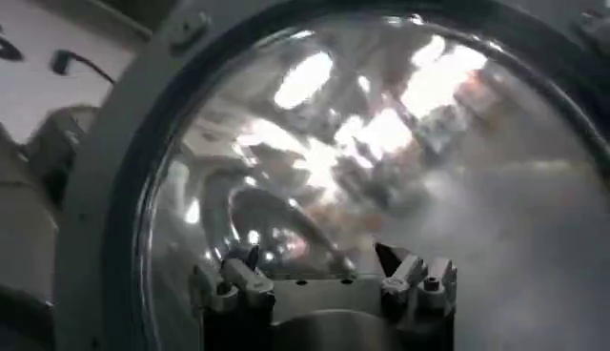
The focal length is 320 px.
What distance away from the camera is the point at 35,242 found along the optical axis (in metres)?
0.37

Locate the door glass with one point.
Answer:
[382, 143]

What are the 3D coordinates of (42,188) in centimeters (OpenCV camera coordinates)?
(-36.7, 1.2, 43.4)

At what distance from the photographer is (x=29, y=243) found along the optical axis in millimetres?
361

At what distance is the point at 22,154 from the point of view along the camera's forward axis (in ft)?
1.45

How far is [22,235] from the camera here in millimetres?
365

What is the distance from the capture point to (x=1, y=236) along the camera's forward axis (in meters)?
0.35

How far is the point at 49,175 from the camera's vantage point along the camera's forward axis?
1.529 feet

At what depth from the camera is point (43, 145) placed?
49.5cm

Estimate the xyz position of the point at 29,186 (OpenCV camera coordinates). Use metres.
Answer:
(-0.372, 0.009, 0.419)

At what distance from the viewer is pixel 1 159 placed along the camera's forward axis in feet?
1.36
